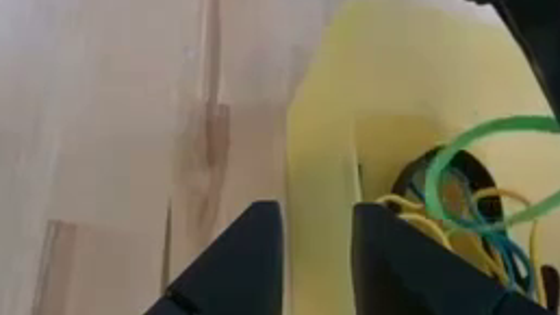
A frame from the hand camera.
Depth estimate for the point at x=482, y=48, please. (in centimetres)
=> About 30.2 cm.
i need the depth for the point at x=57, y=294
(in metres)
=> About 0.245 m.
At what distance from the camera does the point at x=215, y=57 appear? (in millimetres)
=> About 313 mm.
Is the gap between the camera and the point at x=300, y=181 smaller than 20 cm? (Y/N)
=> N.
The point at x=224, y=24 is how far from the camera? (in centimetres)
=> About 32.2 cm.
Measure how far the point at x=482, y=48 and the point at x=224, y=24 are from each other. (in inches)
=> About 4.5 in.
